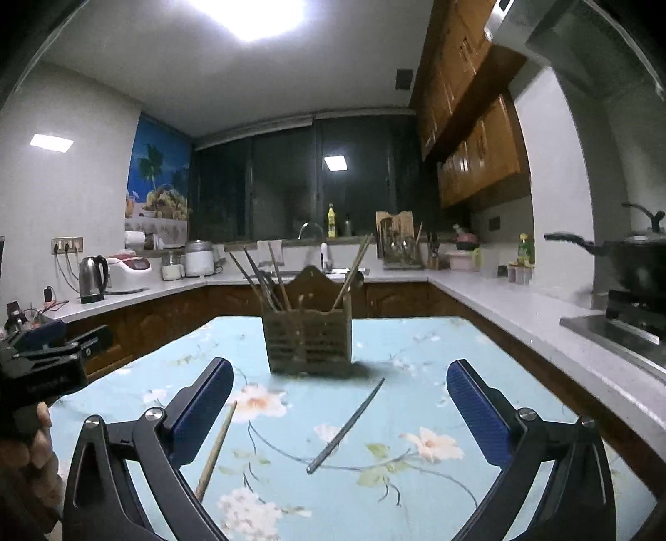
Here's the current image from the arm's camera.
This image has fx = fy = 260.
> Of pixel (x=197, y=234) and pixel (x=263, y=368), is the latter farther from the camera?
No
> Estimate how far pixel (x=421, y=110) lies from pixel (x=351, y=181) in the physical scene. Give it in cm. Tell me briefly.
Around 89 cm, point to point.
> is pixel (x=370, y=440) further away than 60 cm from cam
No
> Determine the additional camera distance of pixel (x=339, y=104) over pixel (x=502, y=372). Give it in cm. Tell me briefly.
Close to 154 cm.
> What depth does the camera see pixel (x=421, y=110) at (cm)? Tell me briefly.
That's 167 cm.
